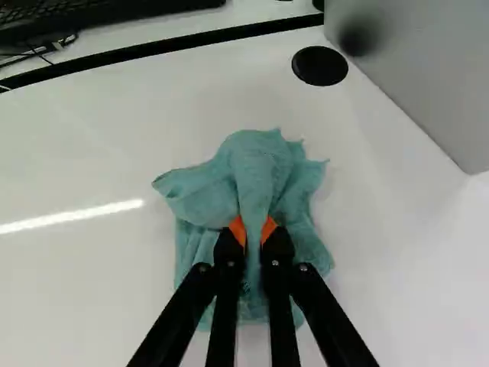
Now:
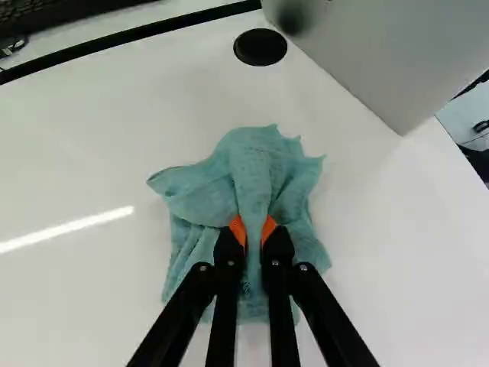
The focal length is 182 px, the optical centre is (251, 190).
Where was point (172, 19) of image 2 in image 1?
[223, 30]
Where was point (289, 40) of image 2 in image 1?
[349, 60]
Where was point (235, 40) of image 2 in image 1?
[293, 56]
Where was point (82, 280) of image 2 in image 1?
[136, 301]
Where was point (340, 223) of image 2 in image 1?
[407, 263]
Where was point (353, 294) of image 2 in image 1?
[421, 341]
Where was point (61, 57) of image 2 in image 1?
[112, 58]
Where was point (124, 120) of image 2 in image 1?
[179, 131]
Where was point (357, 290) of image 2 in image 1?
[426, 336]
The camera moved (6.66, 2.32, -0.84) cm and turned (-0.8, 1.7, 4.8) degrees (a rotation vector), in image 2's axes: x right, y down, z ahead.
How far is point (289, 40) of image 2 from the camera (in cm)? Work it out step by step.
In image 1: (349, 60)
Lens distortion: small
With the camera's turn undone = (349, 60) rotated by (0.8, -1.7, -4.8) degrees = (332, 51)
Parallax in x = 332 - 289 = 43 px
Pixels from centre = 332 - 251 = 81 px
Depth = (focal length × move right - pixels from centre × move ahead) / parallax = (182 × 6.66 - 81 × (-0.84)) / 43 = (1212.12 - (-68.04)) / 43 = 1280.16 / 43 = 29.8 cm
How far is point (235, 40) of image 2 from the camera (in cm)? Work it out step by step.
In image 1: (293, 56)
Lens distortion: small
With the camera's turn undone = (293, 56) rotated by (0.8, -1.7, -4.8) degrees = (276, 50)
Parallax in x = 276 - 235 = 41 px
Pixels from centre = 276 - 251 = 25 px
Depth = (focal length × move right - pixels from centre × move ahead) / parallax = (182 × 6.66 - 25 × (-0.84)) / 41 = (1212.12 - (-21)) / 41 = 1233.12 / 41 = 30.1 cm
